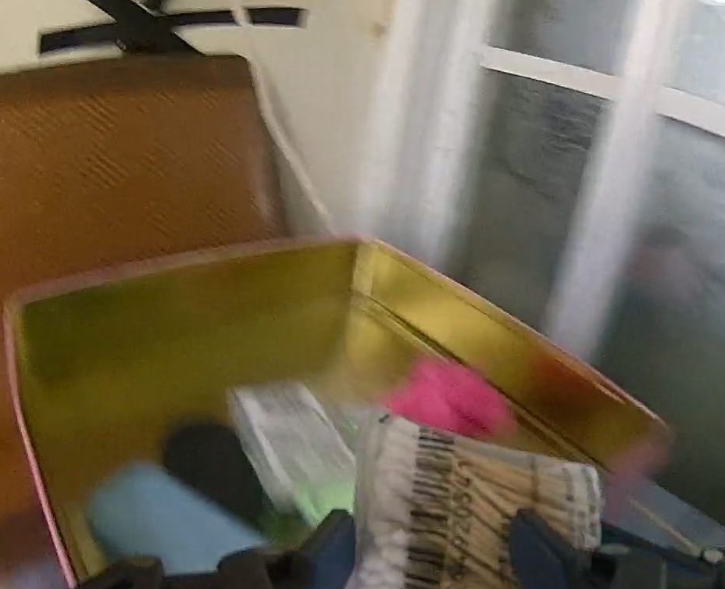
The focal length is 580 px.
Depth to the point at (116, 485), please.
252 mm
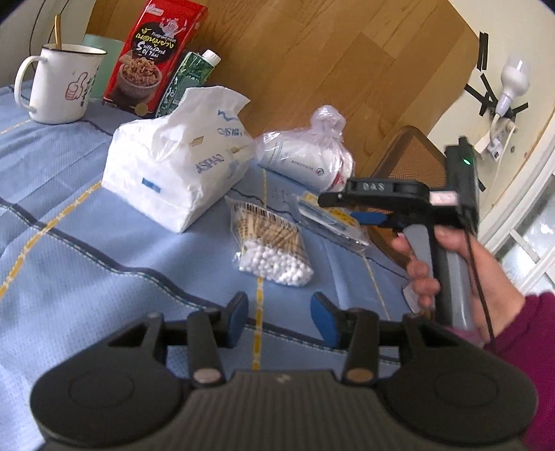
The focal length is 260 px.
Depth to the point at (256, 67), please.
389 mm
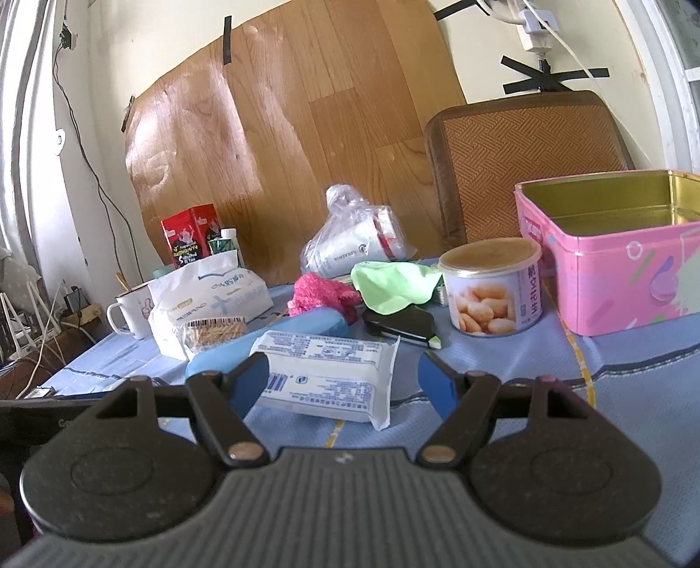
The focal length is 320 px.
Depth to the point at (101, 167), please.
693 mm
